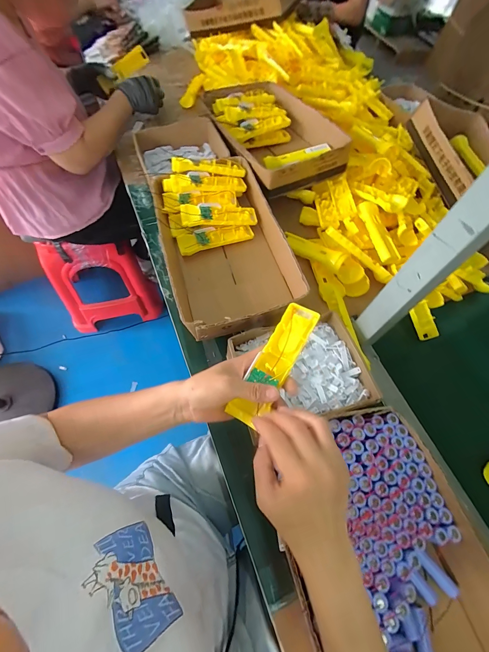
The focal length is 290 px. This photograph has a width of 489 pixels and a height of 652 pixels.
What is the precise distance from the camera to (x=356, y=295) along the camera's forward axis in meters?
0.598

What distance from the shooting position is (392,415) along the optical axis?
0.423 meters

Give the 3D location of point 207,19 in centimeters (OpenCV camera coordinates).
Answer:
(-13.3, -111.4, 104.8)

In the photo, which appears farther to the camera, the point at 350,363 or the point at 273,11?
the point at 273,11

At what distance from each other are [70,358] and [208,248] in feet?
3.198

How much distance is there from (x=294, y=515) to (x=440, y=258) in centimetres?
31.5

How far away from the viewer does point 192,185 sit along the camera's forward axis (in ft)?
2.046

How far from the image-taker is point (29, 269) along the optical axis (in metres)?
1.364

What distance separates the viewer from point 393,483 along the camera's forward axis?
0.383 metres

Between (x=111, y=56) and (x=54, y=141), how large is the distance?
62.4cm

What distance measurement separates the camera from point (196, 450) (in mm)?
611

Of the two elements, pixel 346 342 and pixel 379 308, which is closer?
pixel 379 308

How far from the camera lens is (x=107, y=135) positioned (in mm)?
760

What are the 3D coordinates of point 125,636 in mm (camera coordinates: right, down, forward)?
(-88, 229, 213)

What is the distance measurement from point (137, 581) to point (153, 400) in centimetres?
17.0

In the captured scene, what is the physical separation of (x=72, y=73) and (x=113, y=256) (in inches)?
20.12

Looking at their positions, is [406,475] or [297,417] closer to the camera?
[297,417]

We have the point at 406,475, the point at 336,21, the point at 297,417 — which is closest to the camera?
the point at 297,417

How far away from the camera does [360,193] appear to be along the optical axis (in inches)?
26.08

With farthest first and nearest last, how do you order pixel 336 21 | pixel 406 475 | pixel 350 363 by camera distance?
pixel 336 21 > pixel 350 363 > pixel 406 475

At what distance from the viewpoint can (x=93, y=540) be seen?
24.4cm

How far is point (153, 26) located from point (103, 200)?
0.924 metres

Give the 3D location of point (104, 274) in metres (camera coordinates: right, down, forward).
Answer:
(-0.737, -0.269, 1.521)
